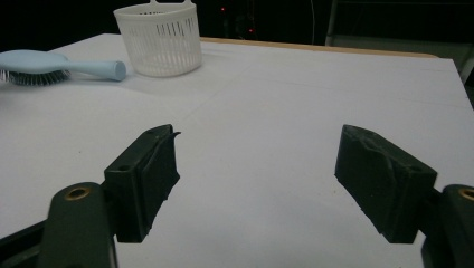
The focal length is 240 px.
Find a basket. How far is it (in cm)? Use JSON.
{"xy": [159, 27], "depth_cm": 33.5}
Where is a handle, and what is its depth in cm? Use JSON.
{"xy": [111, 69], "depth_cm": 37.3}
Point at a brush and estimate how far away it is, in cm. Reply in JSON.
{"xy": [30, 67], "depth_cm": 37.3}
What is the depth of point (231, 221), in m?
0.168
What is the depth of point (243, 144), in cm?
23.6
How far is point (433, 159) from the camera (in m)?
0.203
